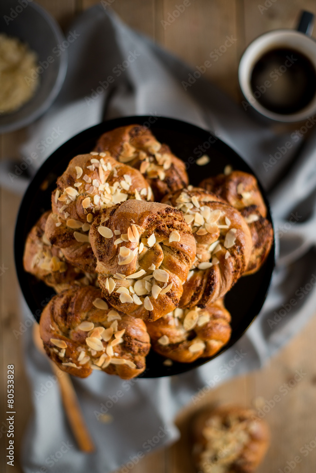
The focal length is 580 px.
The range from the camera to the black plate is fifty-nine centimetres.
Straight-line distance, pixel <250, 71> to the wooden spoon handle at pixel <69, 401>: forty-seven centimetres.
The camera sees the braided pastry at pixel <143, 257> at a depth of forty-eight centimetres.
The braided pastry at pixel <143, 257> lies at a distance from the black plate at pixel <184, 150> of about fifteen centimetres.
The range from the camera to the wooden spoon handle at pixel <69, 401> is seventy-two centimetres.
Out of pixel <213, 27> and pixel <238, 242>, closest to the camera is pixel <238, 242>.
